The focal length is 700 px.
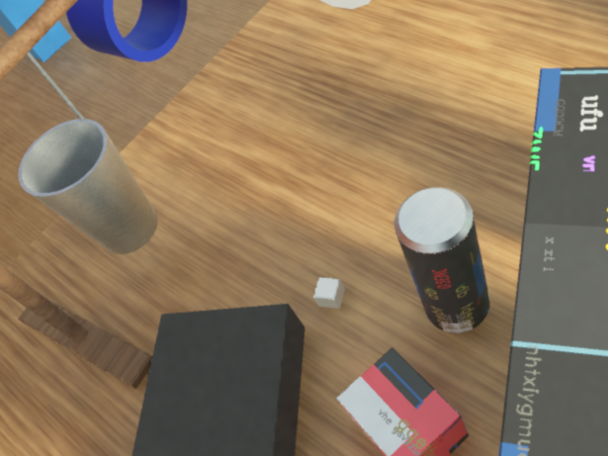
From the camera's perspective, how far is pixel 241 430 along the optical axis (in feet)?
1.69

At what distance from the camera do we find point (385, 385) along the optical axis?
0.50m

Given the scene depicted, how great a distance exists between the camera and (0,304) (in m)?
0.72

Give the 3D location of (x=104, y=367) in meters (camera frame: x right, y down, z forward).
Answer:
(-0.176, 0.123, 0.627)

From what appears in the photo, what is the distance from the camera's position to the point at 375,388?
499 millimetres

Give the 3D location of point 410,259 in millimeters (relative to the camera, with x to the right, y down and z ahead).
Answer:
(73, 22, 473)

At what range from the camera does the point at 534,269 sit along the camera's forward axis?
0.772 feet

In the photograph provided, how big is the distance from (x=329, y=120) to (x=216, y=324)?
26.3cm

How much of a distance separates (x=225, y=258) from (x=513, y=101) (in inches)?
12.43

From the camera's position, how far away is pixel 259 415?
51.6cm

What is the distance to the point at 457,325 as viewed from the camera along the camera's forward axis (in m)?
0.54

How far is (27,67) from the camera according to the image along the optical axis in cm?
222.4

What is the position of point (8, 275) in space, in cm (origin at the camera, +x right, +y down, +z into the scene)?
(-23.2, 3.7, 56.2)

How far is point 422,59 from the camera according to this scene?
2.397 ft

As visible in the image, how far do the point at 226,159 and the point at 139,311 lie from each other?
0.18 metres

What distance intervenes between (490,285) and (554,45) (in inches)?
10.96
